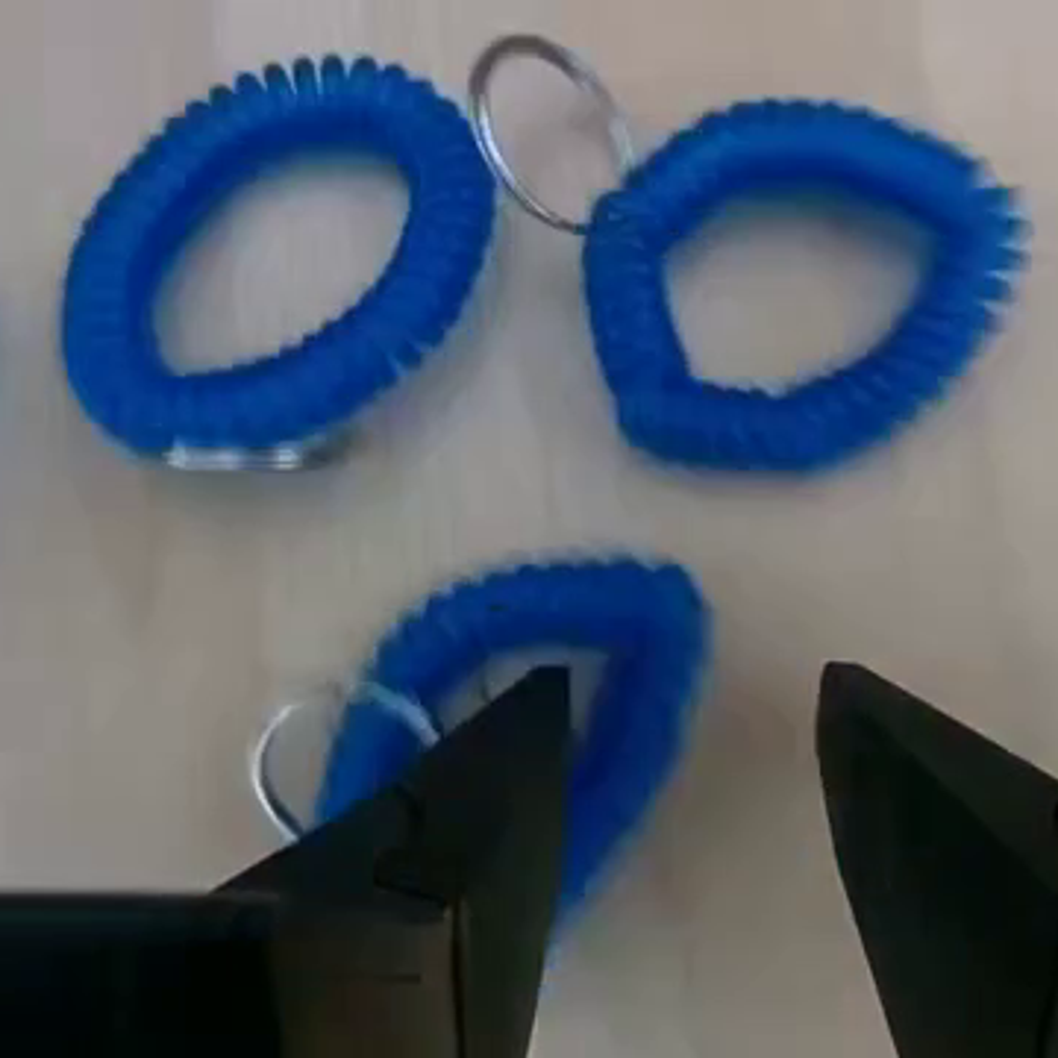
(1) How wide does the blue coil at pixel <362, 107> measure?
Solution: 2.1 inches.
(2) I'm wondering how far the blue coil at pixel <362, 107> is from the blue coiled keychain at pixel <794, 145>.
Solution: 2.0 inches.
